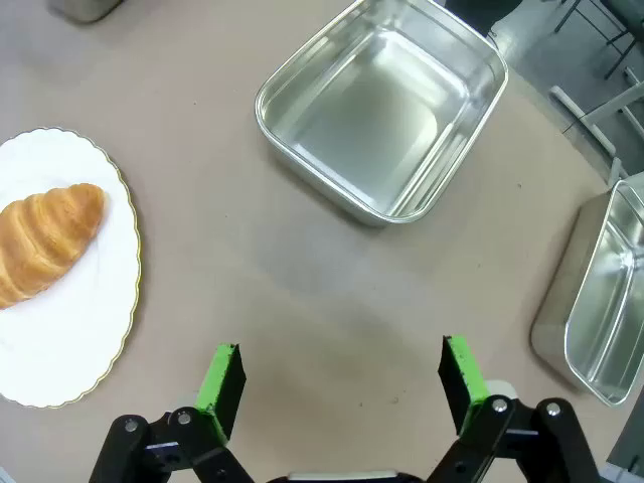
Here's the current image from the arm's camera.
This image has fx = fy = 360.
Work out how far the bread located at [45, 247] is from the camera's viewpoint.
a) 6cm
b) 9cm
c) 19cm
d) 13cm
c
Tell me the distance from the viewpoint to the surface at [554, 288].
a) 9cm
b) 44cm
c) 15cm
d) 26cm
d
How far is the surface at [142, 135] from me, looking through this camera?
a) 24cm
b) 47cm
a
